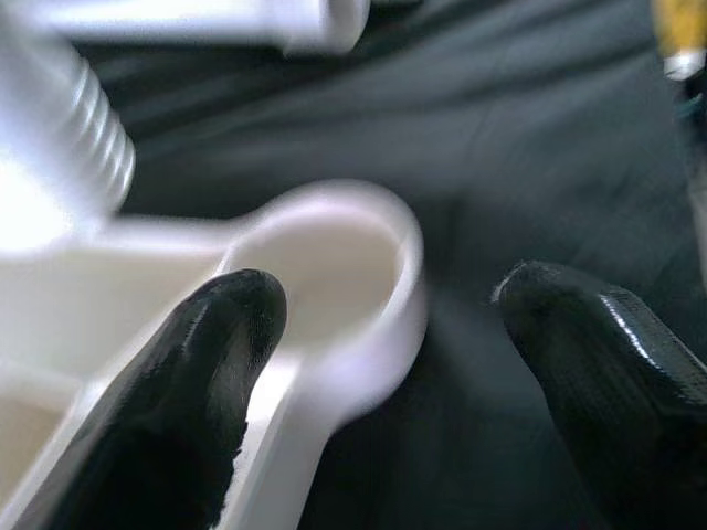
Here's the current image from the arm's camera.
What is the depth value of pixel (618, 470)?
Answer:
It's roughly 2.5 inches from the lens.
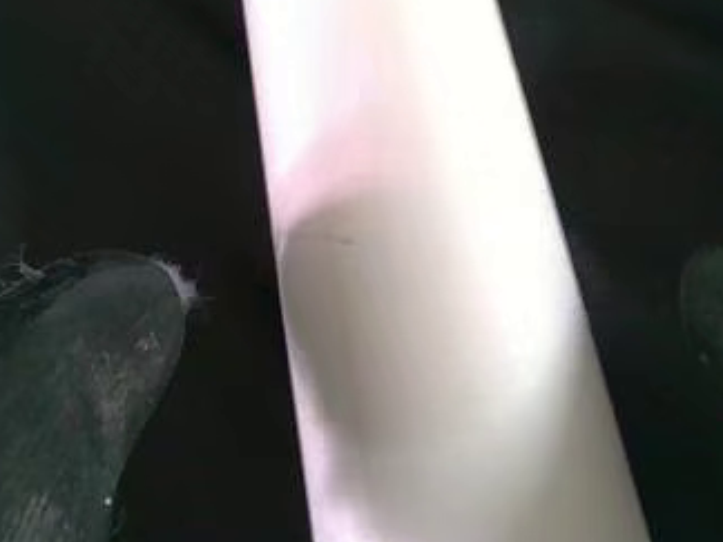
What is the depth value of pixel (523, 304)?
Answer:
It's roughly 4.4 inches from the lens.
